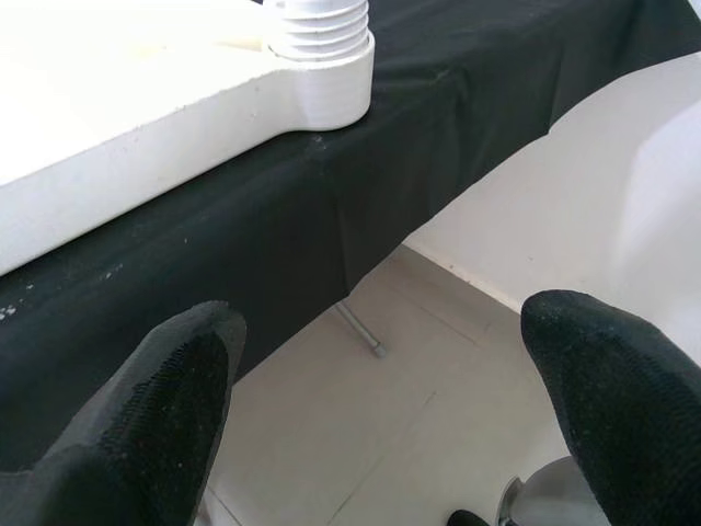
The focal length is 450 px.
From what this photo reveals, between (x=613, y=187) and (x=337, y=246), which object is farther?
(x=613, y=187)

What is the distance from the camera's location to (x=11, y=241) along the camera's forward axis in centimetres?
16.3

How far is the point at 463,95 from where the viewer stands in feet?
0.97

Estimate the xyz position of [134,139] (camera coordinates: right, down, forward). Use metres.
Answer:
(-0.087, -0.047, 0.173)

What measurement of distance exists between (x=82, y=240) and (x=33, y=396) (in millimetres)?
66

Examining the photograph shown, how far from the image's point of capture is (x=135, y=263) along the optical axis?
0.604ft

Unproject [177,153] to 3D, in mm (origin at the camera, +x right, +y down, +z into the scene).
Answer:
(-77, -45, 189)

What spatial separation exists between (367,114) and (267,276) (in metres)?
0.10

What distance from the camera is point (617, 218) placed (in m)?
0.67

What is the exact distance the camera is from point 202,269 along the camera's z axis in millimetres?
206

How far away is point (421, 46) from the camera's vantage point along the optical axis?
30.1 centimetres

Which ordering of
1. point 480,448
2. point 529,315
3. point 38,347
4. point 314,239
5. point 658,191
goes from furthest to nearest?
point 480,448
point 658,191
point 314,239
point 38,347
point 529,315

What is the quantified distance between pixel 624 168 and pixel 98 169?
25.72 inches

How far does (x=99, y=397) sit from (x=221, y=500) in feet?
2.88

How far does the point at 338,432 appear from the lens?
34.26 inches

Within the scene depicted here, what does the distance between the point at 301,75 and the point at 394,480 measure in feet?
2.58

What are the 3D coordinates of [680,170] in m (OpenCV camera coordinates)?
(0.408, -0.114, 0.572)

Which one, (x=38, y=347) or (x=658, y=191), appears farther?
(x=658, y=191)

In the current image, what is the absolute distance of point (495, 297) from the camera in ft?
3.17

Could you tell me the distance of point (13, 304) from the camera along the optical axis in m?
0.17

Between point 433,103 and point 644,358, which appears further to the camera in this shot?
point 433,103

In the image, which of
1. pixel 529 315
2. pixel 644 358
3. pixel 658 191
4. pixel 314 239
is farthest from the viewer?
pixel 658 191

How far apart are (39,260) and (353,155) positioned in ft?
0.50
